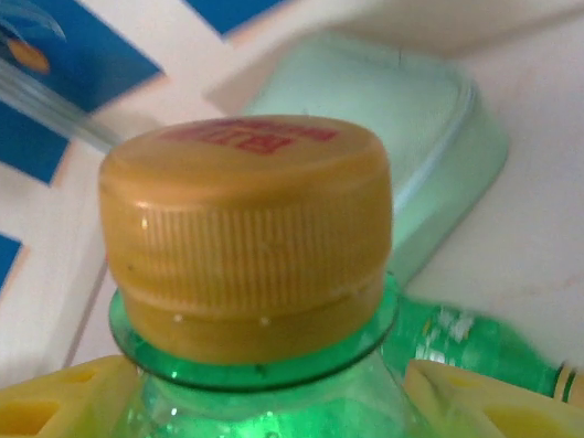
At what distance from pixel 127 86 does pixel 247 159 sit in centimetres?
68.2

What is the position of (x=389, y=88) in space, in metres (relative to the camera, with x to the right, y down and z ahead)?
(0.080, -0.107, 0.363)

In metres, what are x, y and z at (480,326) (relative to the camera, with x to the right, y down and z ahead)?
(0.118, 0.067, 0.276)

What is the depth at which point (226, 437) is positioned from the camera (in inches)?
2.51

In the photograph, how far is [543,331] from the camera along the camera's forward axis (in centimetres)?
29.9

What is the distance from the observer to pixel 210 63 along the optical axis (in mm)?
578

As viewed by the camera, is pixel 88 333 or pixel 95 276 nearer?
pixel 88 333

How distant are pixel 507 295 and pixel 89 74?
642 mm

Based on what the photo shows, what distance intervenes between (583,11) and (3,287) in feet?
2.703

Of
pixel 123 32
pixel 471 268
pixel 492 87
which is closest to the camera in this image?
pixel 471 268

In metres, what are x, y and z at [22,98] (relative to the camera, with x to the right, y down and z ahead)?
(-0.453, -0.203, 0.702)

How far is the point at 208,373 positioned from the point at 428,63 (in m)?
0.347

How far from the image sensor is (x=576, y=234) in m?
0.313

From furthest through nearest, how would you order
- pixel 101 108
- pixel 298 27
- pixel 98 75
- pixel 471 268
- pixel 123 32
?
pixel 101 108 → pixel 98 75 → pixel 123 32 → pixel 298 27 → pixel 471 268

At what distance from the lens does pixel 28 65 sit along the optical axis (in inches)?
26.39

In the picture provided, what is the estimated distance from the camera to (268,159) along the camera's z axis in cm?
6.5

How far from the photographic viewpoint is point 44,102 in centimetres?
72.2

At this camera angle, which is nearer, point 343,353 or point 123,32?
point 343,353

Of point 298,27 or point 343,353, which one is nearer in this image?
point 343,353

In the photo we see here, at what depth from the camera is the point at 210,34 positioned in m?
0.530

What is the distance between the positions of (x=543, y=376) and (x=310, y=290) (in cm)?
24.8

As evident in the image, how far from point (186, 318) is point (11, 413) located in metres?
0.038

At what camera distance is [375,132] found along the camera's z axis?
0.354 metres
